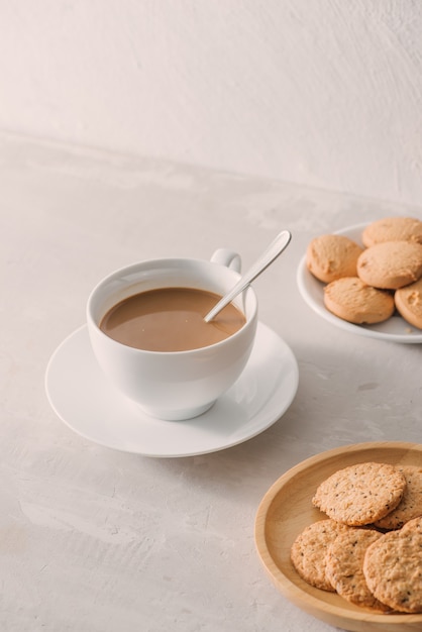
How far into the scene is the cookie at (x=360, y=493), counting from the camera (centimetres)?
65.9
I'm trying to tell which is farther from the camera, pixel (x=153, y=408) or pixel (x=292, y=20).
pixel (x=292, y=20)
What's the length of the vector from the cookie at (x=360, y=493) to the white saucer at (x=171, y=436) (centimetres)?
11.9
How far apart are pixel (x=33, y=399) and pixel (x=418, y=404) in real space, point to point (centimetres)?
24.0
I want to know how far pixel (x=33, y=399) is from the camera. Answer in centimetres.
78.1
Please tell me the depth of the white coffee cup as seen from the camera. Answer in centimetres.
69.2
